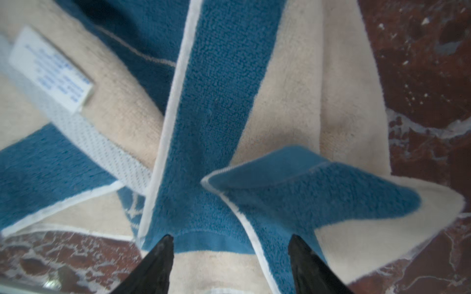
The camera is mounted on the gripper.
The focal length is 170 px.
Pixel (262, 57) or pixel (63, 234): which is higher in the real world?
Pixel (262, 57).
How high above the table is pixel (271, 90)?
Approx. 22 millimeters.
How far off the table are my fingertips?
Approx. 48 millimeters.
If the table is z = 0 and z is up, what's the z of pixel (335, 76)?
Approx. 21 millimeters.
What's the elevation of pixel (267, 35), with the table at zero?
Approx. 24 millimeters.
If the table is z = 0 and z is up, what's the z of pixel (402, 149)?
Approx. 0 millimeters.
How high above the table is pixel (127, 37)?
Approx. 16 millimeters.
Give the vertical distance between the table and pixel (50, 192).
Approx. 23 millimeters.
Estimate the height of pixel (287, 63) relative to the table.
Approx. 23 millimeters.
